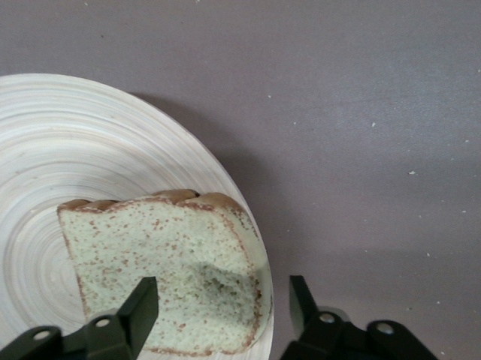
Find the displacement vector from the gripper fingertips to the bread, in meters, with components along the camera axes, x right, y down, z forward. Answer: (-0.025, -0.026, 0.011)
